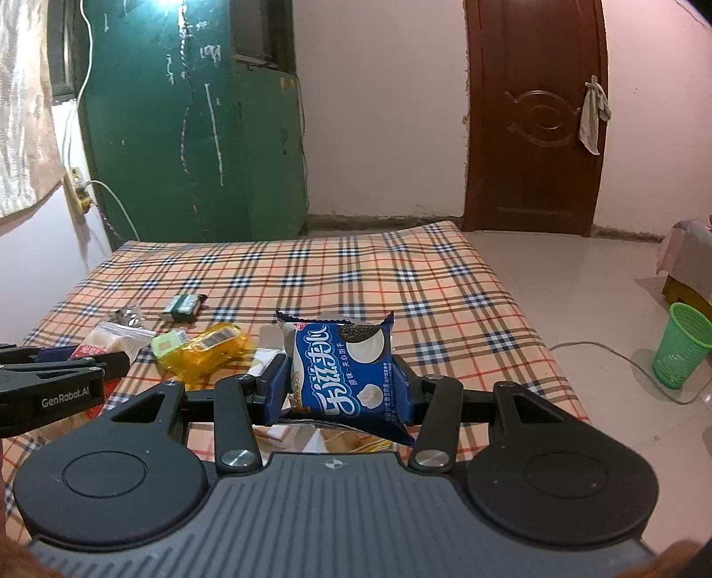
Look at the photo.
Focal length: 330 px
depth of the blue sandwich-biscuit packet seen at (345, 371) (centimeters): 12
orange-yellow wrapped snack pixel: (208, 351)
